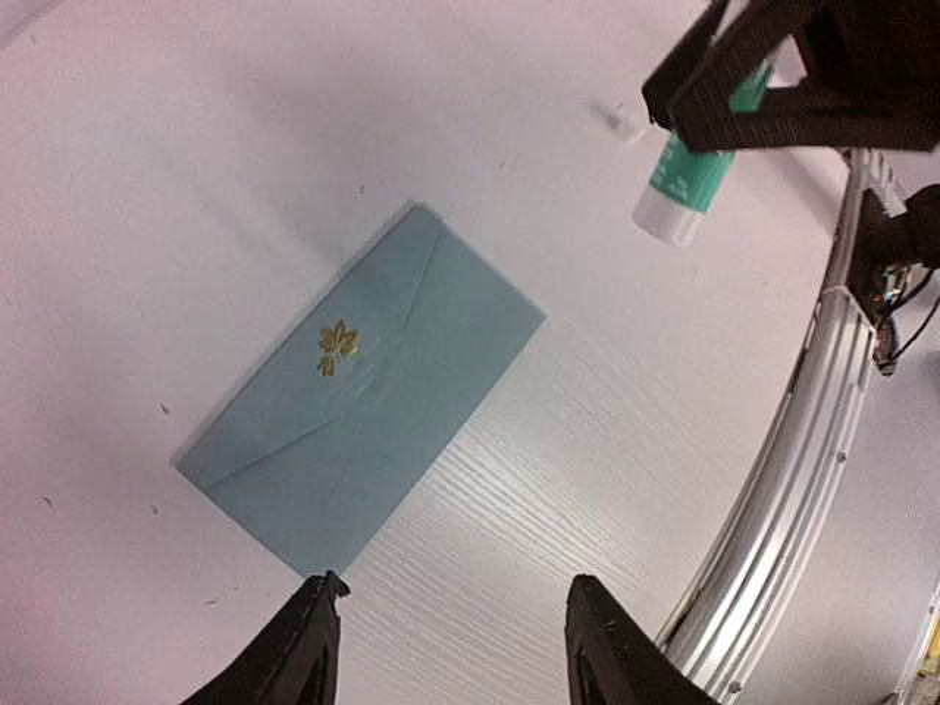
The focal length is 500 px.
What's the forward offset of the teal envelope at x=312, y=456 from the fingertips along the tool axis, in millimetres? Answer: 154
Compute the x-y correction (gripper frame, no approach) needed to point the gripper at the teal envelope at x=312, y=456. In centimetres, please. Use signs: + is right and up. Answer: (-8.1, -8.4)
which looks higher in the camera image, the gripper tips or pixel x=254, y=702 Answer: the gripper tips
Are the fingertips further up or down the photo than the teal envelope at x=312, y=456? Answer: down
